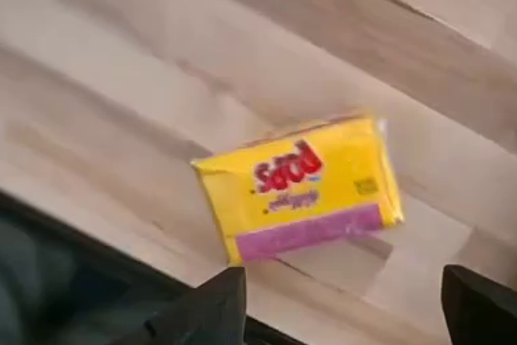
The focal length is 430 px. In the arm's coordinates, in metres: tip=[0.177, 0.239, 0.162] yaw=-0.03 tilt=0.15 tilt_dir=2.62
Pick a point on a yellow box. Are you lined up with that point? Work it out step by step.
Yellow box: pixel (302, 189)
Going straight down, the gripper lands at: (358, 219)
Offset right in the image ≈ -0.021 m
Offset up in the image ≈ 0.010 m
Image right, in the arm's axes = (cos(yaw), sin(yaw)) = (cos(-0.03), sin(-0.03)) = (1.000, -0.030)
Image up, in the arm's axes = (-sin(yaw), cos(yaw)) = (0.030, 1.000)
Move = offset right * image right + offset up * image up = -0.021 * (1.000, -0.030) + 0.010 * (0.030, 1.000) = (-0.021, 0.011) m
Target = tip + move = (0.177, 0.239) + (-0.021, 0.011) = (0.156, 0.250) m
Distance to move = sqrt((-0.021)^2 + 0.011^2) = 0.024 m
Lined up (within 0.02 m)? 0.024 >= 0.02, so no
